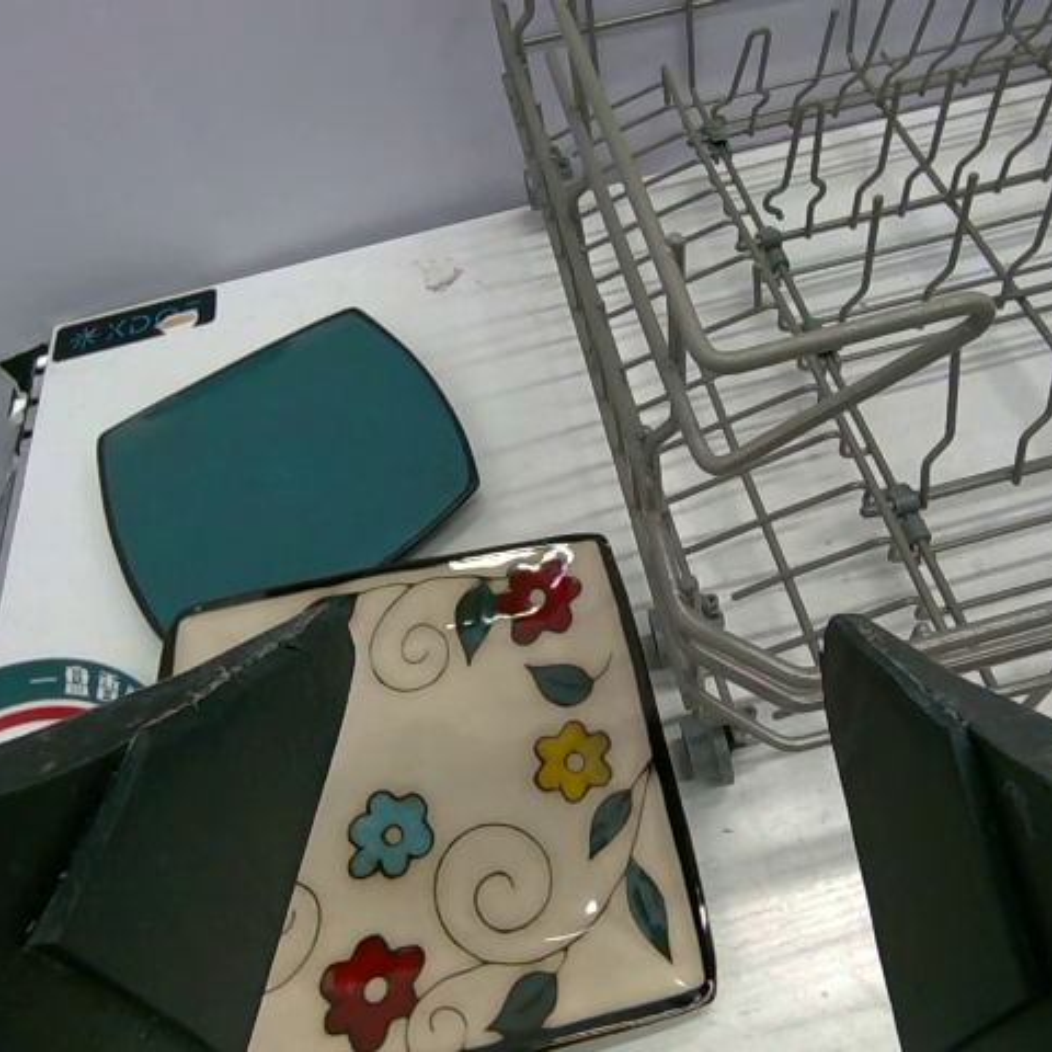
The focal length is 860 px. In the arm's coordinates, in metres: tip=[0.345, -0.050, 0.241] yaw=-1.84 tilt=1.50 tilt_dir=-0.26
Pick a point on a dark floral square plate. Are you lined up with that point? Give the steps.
Dark floral square plate: at (500, 893)
Going straight down, the gripper lands at: (659, 903)
Offset right in the picture ≈ -0.061 m
Offset up in the picture ≈ 0.005 m
Picture right, in the arm's axes = (cos(yaw), sin(yaw)) = (cos(-1.84), sin(-1.84)) = (-0.266, -0.964)
Picture up, in the arm's axes = (-sin(yaw), cos(yaw)) = (0.964, -0.266)
Move = offset right × picture right + offset up × picture up = -0.061 × (-0.266, -0.964) + 0.005 × (0.964, -0.266) = (0.021, 0.057) m
Goal = tip + move = (0.345, -0.050) + (0.021, 0.057) = (0.366, 0.007) m
Distance to move = √(0.021² + 0.057²) = 0.061 m
Lined up (within 0.02 m)? 0.061 ≥ 0.02, so no
